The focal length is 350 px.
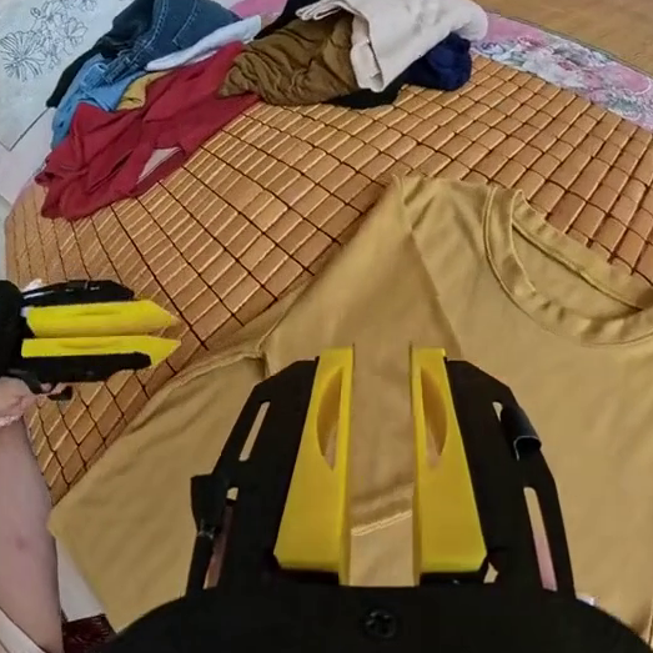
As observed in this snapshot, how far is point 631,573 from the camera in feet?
0.445

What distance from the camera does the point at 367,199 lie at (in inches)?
12.19

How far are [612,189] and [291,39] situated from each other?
451 mm

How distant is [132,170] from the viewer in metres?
0.438

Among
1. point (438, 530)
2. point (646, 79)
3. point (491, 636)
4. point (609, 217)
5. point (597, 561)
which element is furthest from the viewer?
point (646, 79)

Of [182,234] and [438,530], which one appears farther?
[182,234]

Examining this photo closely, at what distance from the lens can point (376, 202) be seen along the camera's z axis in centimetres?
30.0

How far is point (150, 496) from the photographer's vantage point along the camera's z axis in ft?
0.837

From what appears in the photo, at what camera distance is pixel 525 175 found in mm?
277

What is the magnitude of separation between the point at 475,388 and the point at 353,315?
183 mm

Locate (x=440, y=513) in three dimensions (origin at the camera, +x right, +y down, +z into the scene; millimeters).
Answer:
(22, 37, 60)

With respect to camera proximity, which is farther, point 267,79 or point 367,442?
point 267,79

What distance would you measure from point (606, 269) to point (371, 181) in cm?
22.5

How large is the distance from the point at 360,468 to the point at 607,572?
0.189 meters

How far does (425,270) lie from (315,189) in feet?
0.466

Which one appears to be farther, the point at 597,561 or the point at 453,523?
the point at 597,561

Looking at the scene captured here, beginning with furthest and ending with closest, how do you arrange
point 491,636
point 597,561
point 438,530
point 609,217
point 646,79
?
point 646,79 → point 609,217 → point 597,561 → point 438,530 → point 491,636

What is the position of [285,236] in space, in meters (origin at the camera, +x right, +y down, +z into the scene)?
(-0.039, -0.083, 0.320)

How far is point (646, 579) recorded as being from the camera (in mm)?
129

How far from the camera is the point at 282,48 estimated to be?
1.330ft

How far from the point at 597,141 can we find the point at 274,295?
371mm

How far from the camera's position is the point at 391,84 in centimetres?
34.0

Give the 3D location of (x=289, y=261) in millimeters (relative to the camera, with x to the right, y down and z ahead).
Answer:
(-34, -57, 306)
